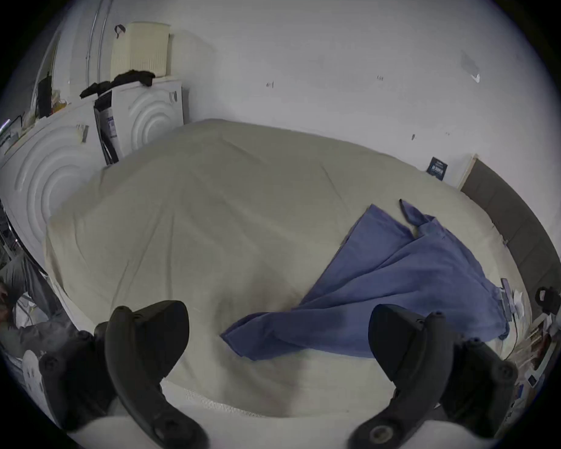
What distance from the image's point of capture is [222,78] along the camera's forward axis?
0.832 meters

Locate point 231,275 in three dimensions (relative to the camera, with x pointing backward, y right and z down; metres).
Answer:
(-0.244, -0.074, 0.076)

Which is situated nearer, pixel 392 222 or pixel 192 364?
pixel 192 364

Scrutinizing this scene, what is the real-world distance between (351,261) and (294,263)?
0.101 meters

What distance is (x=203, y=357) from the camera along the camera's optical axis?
158 mm

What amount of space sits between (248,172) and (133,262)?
354 mm

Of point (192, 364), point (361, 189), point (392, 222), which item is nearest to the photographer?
point (192, 364)

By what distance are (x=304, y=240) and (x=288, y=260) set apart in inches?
2.02

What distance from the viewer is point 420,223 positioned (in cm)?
37.2

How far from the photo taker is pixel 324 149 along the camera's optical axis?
716 millimetres

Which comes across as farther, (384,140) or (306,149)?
(384,140)

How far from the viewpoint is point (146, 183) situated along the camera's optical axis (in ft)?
1.247

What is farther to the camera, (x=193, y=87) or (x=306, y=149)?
(x=193, y=87)

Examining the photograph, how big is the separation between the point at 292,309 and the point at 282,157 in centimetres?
48.8

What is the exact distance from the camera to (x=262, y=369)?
0.159m

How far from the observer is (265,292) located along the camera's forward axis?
0.763 feet

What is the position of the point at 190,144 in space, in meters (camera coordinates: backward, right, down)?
(-0.600, -0.371, -0.331)

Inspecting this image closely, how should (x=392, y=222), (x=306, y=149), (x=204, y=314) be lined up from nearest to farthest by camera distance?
(x=204, y=314) → (x=392, y=222) → (x=306, y=149)

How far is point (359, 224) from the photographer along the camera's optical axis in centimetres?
35.0

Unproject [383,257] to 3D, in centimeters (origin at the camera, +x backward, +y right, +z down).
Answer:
(-29.1, 20.0, 6.3)

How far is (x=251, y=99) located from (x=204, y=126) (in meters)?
0.360

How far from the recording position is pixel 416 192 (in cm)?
55.4
